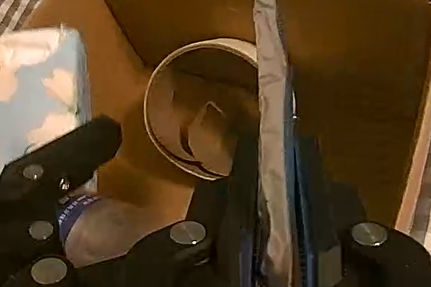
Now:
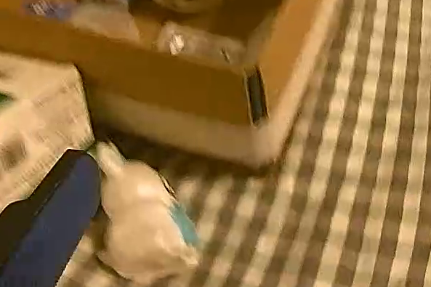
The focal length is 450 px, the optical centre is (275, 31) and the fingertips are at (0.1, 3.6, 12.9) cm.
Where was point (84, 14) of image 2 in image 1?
[88, 220]
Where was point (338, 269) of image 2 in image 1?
out of view
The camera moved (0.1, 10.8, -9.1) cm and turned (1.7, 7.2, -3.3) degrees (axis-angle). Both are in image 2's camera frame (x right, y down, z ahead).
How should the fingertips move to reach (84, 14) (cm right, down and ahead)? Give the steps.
Match in image 1: (88, 220)
Lens distortion: too large to triangulate
Estimated depth: about 27.7 cm
Right of the camera: about -12.6 cm
Down from the camera: about -1.1 cm
Offset = (right, down, depth) - fingertips = (-12.6, -1.1, 27.7) - (0.1, 3.6, 12.9) = (-12.7, -4.7, 14.8) cm
Between the fingers? no
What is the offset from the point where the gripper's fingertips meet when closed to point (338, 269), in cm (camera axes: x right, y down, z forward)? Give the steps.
Match in image 1: out of view, so can't triangulate
Estimated depth: about 20.9 cm
Right of the camera: about 3.3 cm
Down from the camera: about 12.4 cm
Offset = (right, down, depth) - fingertips = (3.3, 12.4, 20.9) - (0.1, 3.6, 12.9) = (3.2, 8.8, 8.0) cm
Between the fingers? no
